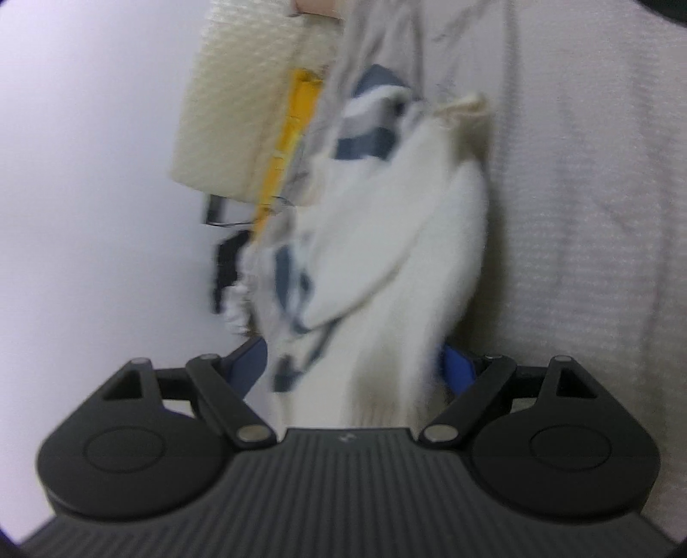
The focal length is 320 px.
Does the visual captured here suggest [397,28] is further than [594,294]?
Yes

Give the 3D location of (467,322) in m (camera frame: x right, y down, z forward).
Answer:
(0.079, 0.038, 0.204)

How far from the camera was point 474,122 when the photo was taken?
221 mm

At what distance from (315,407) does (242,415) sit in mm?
397

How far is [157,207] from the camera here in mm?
1354

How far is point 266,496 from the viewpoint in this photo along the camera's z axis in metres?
0.040

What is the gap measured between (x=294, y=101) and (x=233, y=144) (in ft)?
1.118

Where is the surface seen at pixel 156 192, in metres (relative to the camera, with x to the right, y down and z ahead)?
(-0.937, -0.360, 1.297)

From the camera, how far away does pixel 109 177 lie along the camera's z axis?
1.177m

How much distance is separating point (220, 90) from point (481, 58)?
107.9 cm

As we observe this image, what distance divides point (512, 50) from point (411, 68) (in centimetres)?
20.0

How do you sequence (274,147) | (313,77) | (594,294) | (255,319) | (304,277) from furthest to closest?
(255,319), (274,147), (313,77), (304,277), (594,294)

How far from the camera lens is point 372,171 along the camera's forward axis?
355mm

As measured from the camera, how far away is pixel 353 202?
15.01 inches

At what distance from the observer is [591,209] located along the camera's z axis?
13.1cm

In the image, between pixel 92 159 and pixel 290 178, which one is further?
pixel 92 159

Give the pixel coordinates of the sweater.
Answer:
(408, 241)

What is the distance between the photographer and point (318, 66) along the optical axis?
0.973m
